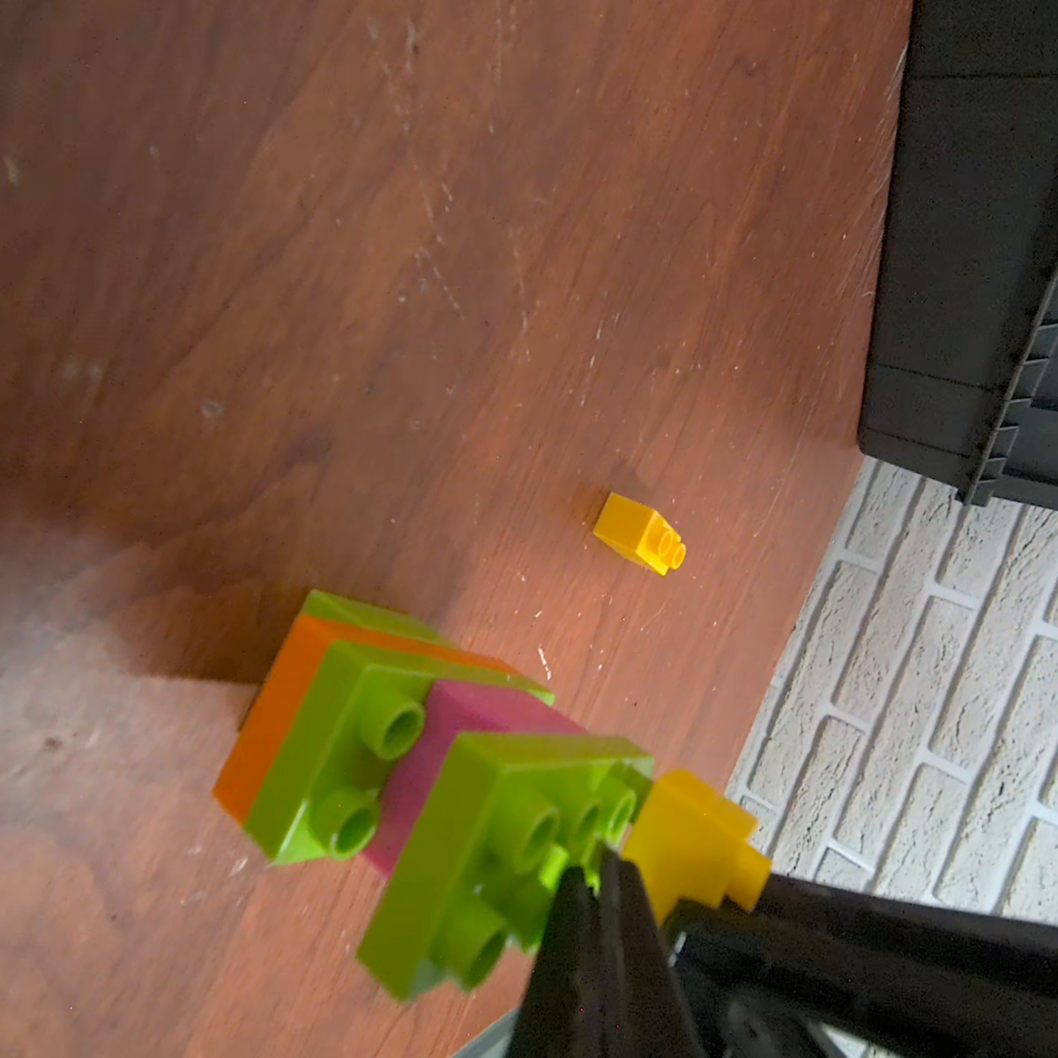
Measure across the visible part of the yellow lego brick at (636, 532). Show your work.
Physical size ≈ 3.4 cm
Edge pixels: (600, 514), (684, 556)
Size in pixels = √((684 − 600)² + (556 − 514)²) = 94 px
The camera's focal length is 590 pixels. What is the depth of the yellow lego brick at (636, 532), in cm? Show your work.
Distance = focal length × physical size / size in pixels = 590 × 3.4 / 94 = 21.3 cm
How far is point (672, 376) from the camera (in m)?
0.22
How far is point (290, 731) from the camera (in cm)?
9.5
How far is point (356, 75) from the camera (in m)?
0.10
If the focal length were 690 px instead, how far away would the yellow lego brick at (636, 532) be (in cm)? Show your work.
Distance = focal length × physical size / size in pixels = 690 × 3.4 / 94 = 25.0 cm
